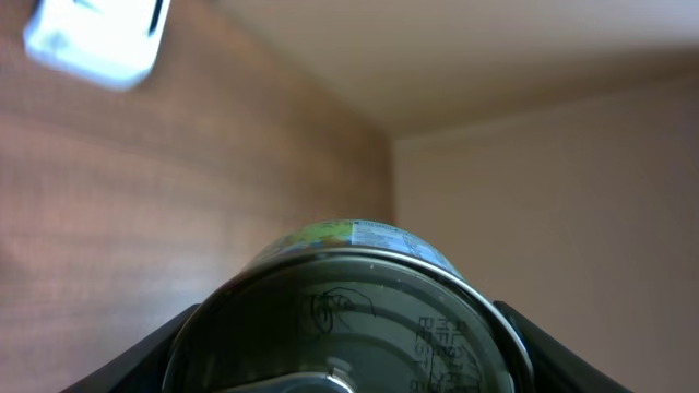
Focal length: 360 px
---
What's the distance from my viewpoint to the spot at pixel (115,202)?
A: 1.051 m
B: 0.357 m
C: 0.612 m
B
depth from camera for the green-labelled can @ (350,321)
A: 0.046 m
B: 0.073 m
B
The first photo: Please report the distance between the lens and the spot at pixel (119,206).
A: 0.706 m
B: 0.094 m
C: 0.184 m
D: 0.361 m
D
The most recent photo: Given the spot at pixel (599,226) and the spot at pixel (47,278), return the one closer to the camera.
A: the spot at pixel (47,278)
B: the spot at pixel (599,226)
A
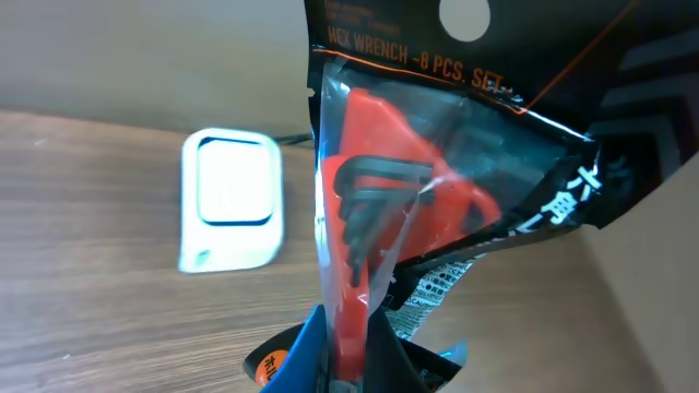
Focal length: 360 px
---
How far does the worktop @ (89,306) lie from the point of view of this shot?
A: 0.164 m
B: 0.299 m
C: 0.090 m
B
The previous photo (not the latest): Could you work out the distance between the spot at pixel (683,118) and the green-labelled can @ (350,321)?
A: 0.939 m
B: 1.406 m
A
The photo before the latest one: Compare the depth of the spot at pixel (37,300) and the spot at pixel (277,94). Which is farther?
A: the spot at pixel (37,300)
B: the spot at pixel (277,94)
B
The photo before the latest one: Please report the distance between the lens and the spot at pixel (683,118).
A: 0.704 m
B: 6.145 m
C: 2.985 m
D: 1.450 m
A
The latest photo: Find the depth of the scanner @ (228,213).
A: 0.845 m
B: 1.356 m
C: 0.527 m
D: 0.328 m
D
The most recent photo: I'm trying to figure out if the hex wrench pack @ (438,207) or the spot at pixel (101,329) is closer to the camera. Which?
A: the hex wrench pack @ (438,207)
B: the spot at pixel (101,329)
A
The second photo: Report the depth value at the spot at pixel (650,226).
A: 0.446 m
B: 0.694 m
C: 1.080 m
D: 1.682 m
B
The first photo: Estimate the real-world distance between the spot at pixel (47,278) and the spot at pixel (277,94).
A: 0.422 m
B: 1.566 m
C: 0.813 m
A
